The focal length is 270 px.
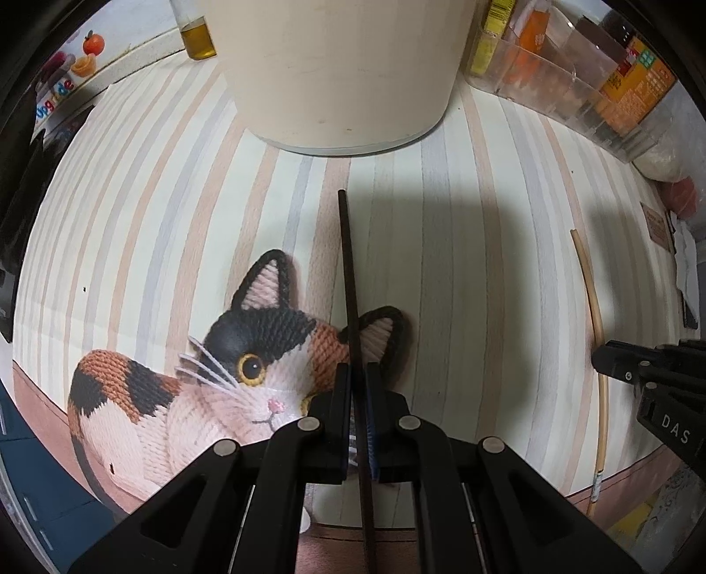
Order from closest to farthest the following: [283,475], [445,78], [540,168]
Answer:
[283,475]
[445,78]
[540,168]

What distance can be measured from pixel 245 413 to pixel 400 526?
0.106 m

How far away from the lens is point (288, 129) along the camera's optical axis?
4.92 inches

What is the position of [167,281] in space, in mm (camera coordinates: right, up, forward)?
(-113, 11, 134)

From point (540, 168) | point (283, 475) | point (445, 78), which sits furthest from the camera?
point (540, 168)

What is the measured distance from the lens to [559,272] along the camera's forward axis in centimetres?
13.5

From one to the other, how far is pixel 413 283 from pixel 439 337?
3.0cm

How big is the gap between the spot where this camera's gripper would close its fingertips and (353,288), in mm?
40

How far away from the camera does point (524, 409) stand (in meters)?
0.120

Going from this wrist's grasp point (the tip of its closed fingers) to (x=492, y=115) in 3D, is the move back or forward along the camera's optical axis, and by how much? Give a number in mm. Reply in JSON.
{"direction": "forward", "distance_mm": 29}

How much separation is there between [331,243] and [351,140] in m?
0.061

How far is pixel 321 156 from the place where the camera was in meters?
0.148

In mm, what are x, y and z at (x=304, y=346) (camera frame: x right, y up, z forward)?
(-25, -23, 127)

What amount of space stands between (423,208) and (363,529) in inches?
7.09

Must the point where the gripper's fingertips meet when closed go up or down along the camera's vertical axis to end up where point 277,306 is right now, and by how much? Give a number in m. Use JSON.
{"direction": "up", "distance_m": 0.031}

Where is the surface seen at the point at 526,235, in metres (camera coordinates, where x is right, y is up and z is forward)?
(0.105, 0.039, 0.139)

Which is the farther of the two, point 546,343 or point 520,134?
point 520,134

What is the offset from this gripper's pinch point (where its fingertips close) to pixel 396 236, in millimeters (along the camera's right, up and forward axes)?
(22, 68, 8)

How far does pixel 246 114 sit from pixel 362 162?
8.0 cm

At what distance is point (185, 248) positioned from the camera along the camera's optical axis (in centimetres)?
13.7

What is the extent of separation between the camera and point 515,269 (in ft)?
0.444

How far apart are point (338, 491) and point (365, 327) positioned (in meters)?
0.088

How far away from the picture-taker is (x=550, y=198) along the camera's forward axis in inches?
5.72

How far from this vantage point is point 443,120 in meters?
0.156

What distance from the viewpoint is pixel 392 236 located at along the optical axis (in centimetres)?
13.8

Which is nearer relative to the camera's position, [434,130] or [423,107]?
[423,107]

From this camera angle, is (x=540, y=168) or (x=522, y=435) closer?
(x=522, y=435)
